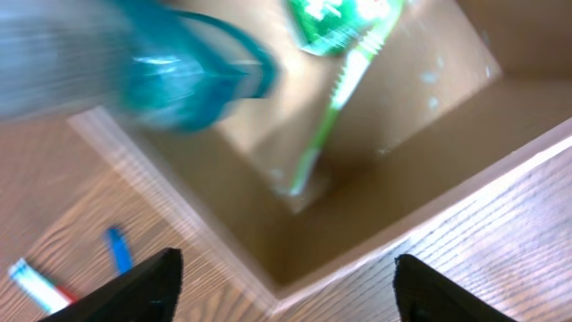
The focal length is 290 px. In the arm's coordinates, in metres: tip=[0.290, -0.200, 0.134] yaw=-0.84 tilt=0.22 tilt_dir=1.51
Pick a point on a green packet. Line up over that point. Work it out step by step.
Green packet: at (331, 21)
Where the gripper would land: (313, 153)
Gap right in the image: about 0.010 m
Gap up in the image: about 0.093 m
Image right, in the arm's axes = (cos(yaw), sin(yaw)) = (cos(-0.84), sin(-0.84)) = (0.667, -0.745)
Image up, in the arm's axes = (-sin(yaw), cos(yaw)) = (0.745, 0.667)
Move = gap right * image right + gap up * image up = 0.010 * (0.667, -0.745) + 0.093 * (0.745, 0.667) = (0.076, 0.055) m
Goal = tip + move = (0.290, -0.200) + (0.076, 0.055) = (0.366, -0.145) m
Length of the move = sqrt(0.076^2 + 0.055^2) = 0.094 m
Lined up before the move (within 0.02 m)? 0.094 >= 0.02, so no
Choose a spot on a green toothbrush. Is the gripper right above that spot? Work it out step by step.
Green toothbrush: at (360, 56)
Where the gripper would land: (313, 153)
Gap right in the image: about 0.031 m
Gap up in the image: about 0.070 m
Image right, in the arm's axes = (cos(yaw), sin(yaw)) = (cos(-0.84), sin(-0.84)) = (0.667, -0.745)
Image up, in the arm's axes = (-sin(yaw), cos(yaw)) = (0.745, 0.667)
Move = gap right * image right + gap up * image up = 0.031 * (0.667, -0.745) + 0.070 * (0.745, 0.667) = (0.073, 0.024) m
Goal = tip + move = (0.290, -0.200) + (0.073, 0.024) = (0.363, -0.176) m
Length of the move = sqrt(0.073^2 + 0.024^2) = 0.077 m
Lined up (within 0.02 m)? 0.077 >= 0.02, so no
